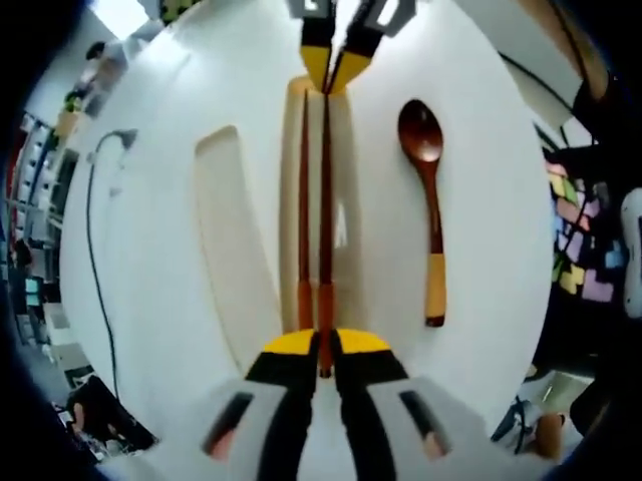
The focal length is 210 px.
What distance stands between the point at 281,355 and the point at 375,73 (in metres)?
0.247

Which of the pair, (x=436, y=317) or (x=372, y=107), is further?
(x=372, y=107)

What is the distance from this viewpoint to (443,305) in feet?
0.428

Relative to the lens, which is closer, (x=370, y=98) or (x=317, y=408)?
(x=317, y=408)

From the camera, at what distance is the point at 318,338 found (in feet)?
0.334

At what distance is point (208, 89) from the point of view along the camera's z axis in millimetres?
189

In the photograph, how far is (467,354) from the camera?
0.415ft

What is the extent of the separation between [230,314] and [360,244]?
118 millimetres

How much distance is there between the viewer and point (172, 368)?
15.0 centimetres

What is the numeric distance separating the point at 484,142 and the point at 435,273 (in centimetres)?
13.9

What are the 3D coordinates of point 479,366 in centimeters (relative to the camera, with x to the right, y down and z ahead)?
(13.6, 11.5, 12.3)

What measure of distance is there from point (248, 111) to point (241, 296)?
0.175 metres

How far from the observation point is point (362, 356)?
74 millimetres

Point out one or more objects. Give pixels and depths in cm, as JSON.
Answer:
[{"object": "white table", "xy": [482, 200], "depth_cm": 14.0}, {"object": "wooden spoon", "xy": [429, 200], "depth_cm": 14.1}]

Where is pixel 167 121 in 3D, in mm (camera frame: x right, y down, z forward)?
(-221, -160, 192)

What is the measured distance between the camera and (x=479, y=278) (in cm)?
13.4

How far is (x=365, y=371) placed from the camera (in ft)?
0.214
